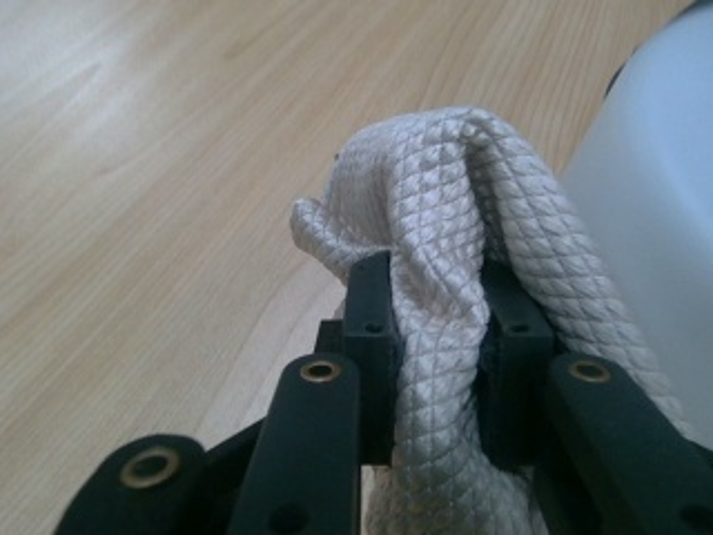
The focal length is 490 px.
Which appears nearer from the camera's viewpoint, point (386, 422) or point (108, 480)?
point (108, 480)

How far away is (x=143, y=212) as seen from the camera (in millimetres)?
204

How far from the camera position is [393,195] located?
0.296ft

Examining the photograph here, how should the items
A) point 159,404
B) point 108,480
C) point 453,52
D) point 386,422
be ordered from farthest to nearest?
point 453,52
point 159,404
point 386,422
point 108,480

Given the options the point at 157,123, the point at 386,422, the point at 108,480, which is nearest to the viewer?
the point at 108,480

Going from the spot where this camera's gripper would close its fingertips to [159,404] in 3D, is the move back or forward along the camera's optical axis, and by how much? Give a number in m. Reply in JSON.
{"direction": "forward", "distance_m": 0.052}

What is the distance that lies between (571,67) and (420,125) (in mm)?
223

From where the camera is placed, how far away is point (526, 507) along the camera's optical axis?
0.262 feet

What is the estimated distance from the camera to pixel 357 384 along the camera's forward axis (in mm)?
68

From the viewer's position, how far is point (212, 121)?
0.764 ft

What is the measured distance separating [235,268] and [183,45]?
144 millimetres

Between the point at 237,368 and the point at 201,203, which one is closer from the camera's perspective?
the point at 237,368

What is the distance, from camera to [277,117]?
0.236m

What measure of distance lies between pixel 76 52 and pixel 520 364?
10.96 inches

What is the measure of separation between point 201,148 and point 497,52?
171mm

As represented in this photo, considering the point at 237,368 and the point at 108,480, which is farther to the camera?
the point at 237,368

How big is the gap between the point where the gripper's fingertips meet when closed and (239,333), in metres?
0.088

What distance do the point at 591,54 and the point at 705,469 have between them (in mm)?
282

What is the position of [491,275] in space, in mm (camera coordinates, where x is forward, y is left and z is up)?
(92, -26, -1)

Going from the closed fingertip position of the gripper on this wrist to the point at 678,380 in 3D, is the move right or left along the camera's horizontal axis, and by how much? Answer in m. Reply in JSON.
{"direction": "right", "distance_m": 0.038}

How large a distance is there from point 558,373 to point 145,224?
0.179m

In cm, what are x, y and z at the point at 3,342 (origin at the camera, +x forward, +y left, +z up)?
(17.4, 12.4, -2.6)

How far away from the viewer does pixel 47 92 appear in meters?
0.239

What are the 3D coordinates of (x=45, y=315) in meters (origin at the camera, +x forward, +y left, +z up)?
(0.180, 0.113, -0.017)

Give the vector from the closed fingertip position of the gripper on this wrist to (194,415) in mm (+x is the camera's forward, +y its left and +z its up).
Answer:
(50, 68, -42)

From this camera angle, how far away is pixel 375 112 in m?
0.240

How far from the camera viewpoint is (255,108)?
0.783 ft
